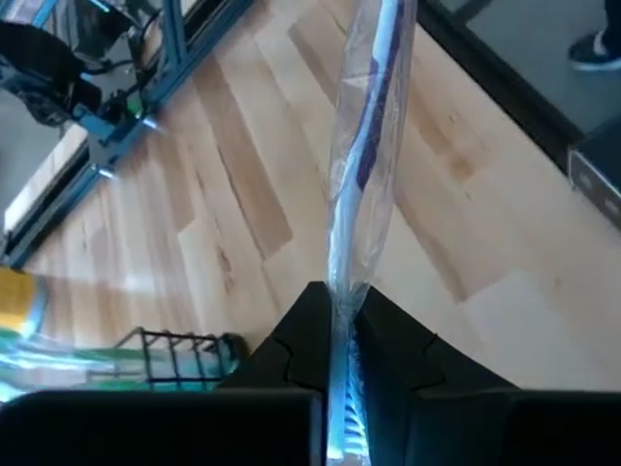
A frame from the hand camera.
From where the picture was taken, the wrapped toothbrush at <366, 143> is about 109 mm away.
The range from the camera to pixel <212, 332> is 393 mm.
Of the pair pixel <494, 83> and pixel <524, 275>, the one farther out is pixel <494, 83>.
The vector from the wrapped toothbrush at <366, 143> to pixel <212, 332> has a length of 325 mm.
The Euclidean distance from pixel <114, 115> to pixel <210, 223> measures 255 mm.
